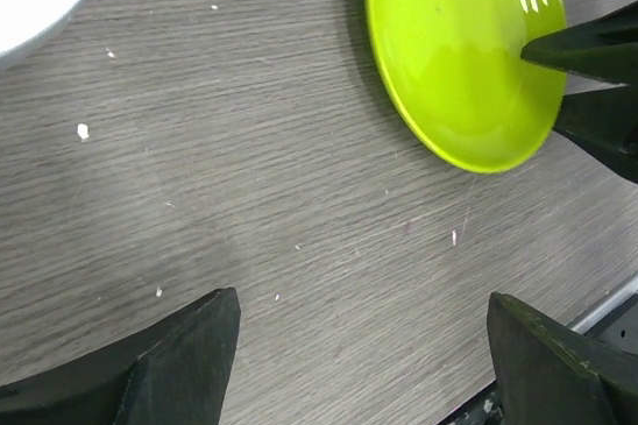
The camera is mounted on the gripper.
Input: I need to center on the lime plate at 458,15. Shift left or right?
Output: right
Input: How far from the camera would you say the lime plate at 458,15 is?
Output: about 27.2 centimeters
